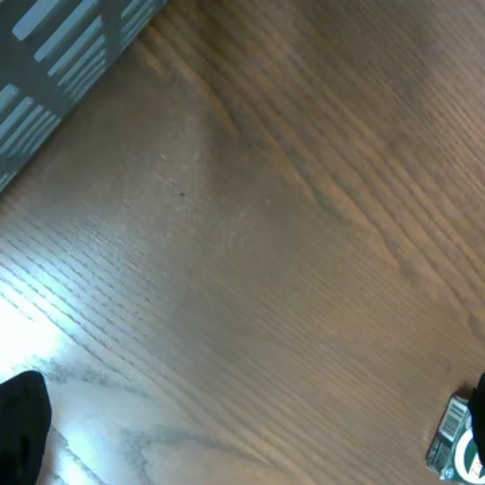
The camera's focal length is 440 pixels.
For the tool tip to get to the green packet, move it 16cm to the right, 24cm down and 17cm forward.
